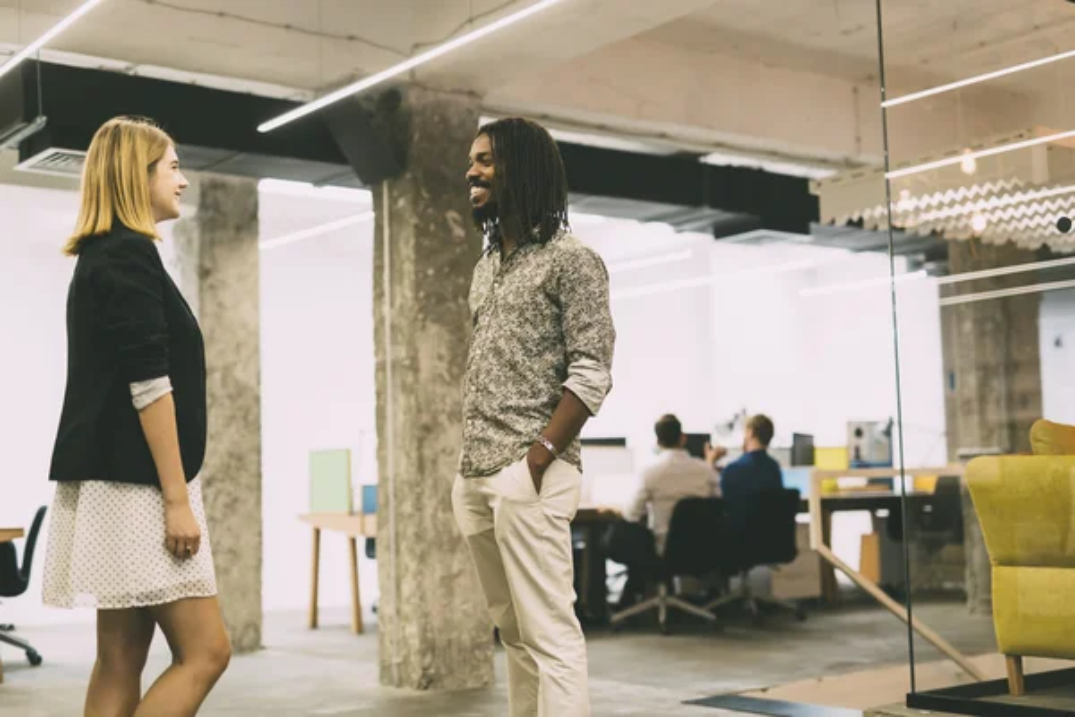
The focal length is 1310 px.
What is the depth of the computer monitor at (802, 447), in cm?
996.9
